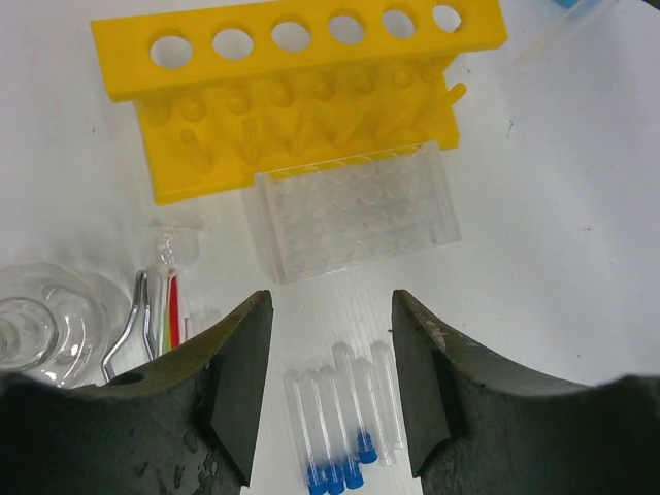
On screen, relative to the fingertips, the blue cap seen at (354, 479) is lower.
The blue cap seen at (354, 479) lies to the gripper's right.
